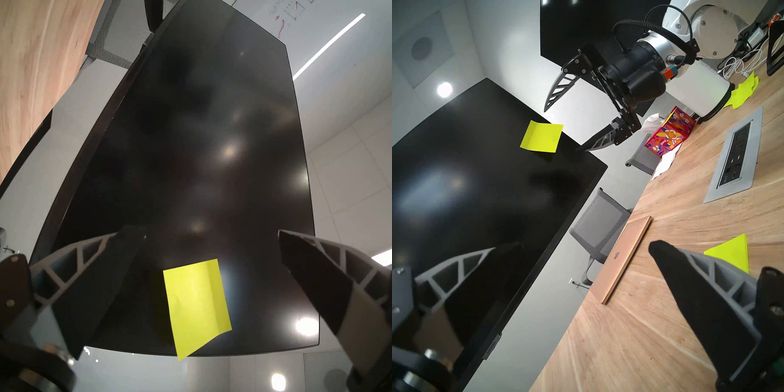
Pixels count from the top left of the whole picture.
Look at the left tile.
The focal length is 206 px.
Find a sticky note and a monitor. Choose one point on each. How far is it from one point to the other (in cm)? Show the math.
Sticky note: pixel (197, 306), depth ≈ 18.8 cm
Monitor: pixel (192, 147), depth ≈ 27.6 cm
Offset across the image ≈ 16.4 cm
Depth offset = 27.6 − 18.8 = 8.8 cm
Distance = √(offset across the image² + depth offset²) = √(16.4² + 8.8²) = 18.6 cm
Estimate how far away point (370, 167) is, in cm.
182.7
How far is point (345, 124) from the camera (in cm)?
221.1
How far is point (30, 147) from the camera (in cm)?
218.6
